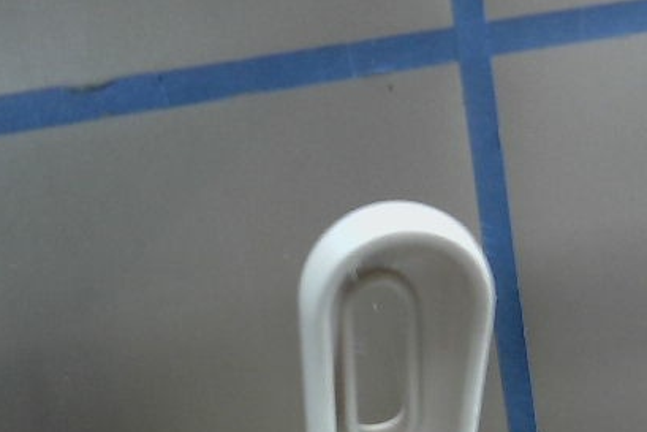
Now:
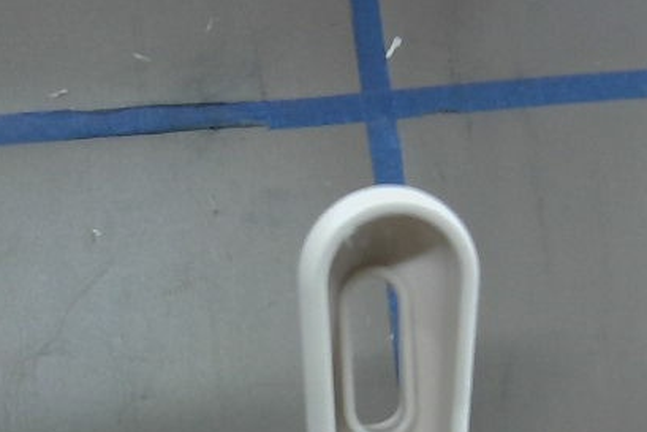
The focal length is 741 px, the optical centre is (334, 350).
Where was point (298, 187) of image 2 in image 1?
out of view
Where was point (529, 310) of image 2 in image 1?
out of view
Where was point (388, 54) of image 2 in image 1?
out of view
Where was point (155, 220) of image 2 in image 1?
out of view
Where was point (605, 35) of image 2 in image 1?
out of view
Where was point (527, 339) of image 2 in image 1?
out of view
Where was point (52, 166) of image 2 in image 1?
out of view
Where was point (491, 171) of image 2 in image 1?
out of view
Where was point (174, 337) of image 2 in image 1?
out of view
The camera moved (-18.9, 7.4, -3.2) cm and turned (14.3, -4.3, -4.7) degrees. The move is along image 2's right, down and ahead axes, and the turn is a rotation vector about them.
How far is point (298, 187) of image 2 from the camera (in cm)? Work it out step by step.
Same point in image 1: out of view, so can't triangulate
Estimated depth ≈ 24.3 cm
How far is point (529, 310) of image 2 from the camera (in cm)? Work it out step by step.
Same point in image 1: out of view, so can't triangulate
Estimated depth ≈ 24.6 cm
